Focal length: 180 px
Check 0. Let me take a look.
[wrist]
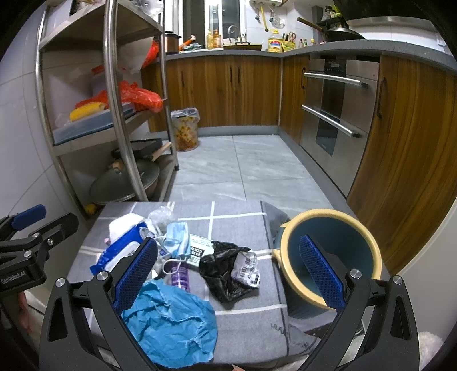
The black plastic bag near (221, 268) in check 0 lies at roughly 274 mm from the camera.
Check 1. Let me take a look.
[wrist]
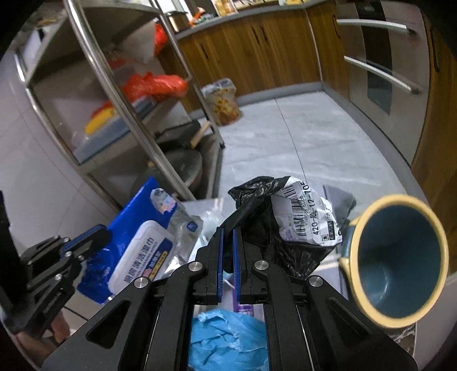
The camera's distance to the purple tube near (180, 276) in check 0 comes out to 291 mm.
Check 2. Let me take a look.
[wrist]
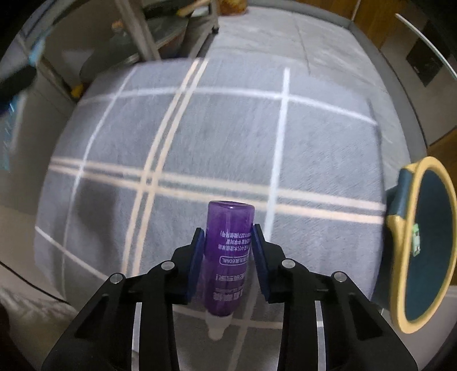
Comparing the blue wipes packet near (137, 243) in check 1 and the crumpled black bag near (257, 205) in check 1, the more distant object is the blue wipes packet.
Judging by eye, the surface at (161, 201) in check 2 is 164 mm from the camera.
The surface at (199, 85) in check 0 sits 1284 mm from the camera.
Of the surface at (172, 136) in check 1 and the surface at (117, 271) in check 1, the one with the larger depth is the surface at (172, 136) in check 1.
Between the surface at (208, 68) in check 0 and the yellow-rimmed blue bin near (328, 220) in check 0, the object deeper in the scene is the surface at (208, 68) in check 0.
